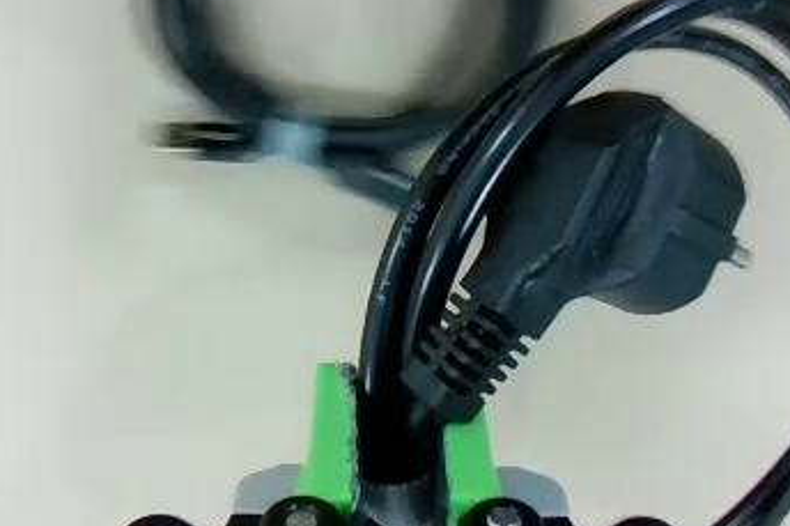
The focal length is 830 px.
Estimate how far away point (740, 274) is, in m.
0.297
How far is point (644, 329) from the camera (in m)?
0.301
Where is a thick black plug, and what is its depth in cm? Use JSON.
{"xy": [618, 217], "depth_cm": 12.2}
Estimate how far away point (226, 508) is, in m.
0.317
